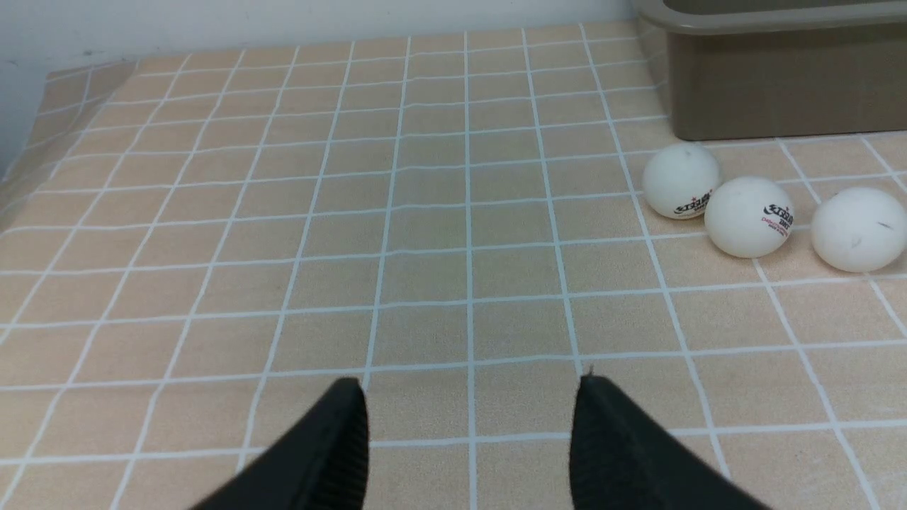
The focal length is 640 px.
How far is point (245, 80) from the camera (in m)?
0.517
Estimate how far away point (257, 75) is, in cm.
52.1
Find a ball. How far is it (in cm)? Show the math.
Pixel: (858, 227)
Endpoints: (858, 187), (858, 272)
Size in the image = 272 - 187 = 85 px
Physical size ≈ 3.9 cm
Depth = focal length * physical size / size in the image = 640 * 3.9 / 85 = 29.4 cm
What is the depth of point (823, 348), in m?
0.281
